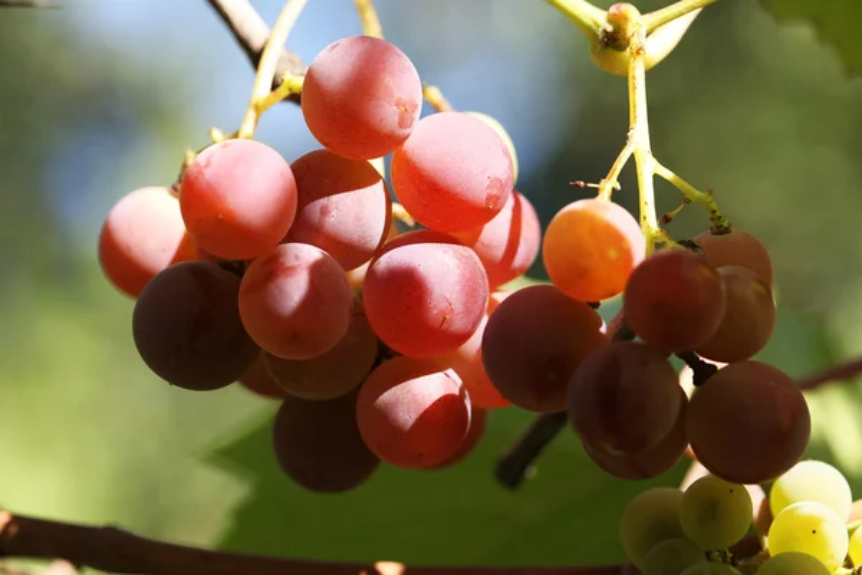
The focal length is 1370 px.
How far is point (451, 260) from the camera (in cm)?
21.6
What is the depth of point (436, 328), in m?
0.214
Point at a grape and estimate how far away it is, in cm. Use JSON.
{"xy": [193, 327], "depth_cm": 21.5}
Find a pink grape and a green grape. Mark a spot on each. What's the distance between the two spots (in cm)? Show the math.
Pink grape: at (425, 293), depth ~ 21.2 cm
Green grape: at (810, 532), depth ~ 21.2 cm
Gap in the image plane ~ 7.0 cm
Depth gap = 21.2 - 21.2 = 0.0 cm
Straight-line distance = sqrt(gap in the image plane**2 + depth gap**2) = sqrt(7.0**2 + 0.0**2) = 7.0 cm
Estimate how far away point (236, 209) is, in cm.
20.6
